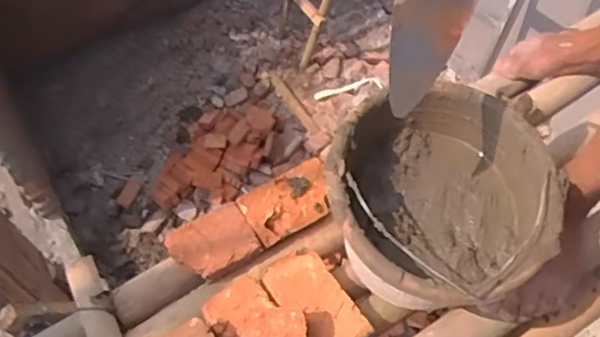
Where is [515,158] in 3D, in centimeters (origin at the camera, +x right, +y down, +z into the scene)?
(26.0, -1.2, 70.6)

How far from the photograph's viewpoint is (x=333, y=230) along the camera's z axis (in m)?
0.799

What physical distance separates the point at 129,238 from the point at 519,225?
221.9cm

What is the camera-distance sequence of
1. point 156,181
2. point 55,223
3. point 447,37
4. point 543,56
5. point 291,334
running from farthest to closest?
point 156,181
point 55,223
point 543,56
point 291,334
point 447,37

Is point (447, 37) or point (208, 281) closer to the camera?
point (447, 37)

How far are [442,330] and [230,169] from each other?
2.232 meters

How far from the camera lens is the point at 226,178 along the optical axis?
9.333 ft

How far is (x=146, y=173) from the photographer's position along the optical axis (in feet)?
9.365

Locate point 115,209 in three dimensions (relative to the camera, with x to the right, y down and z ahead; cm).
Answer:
(-82.8, 18.5, 262.7)

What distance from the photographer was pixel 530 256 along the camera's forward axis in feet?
1.992

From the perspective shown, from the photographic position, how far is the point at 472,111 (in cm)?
73.8

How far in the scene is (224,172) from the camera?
286.0 cm

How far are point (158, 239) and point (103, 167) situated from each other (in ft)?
1.547

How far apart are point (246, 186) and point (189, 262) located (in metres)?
2.136

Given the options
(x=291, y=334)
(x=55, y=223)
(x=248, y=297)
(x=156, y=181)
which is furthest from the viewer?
(x=156, y=181)

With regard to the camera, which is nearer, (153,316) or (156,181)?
(153,316)

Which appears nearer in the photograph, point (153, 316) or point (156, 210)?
point (153, 316)

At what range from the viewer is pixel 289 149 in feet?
9.828

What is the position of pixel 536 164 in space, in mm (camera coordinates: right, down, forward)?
(267, -5, 663)

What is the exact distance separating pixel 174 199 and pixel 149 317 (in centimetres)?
202.0

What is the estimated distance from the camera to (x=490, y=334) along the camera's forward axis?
2.342 feet

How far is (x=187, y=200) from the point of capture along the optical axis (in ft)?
8.997

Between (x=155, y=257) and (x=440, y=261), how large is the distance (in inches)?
84.49
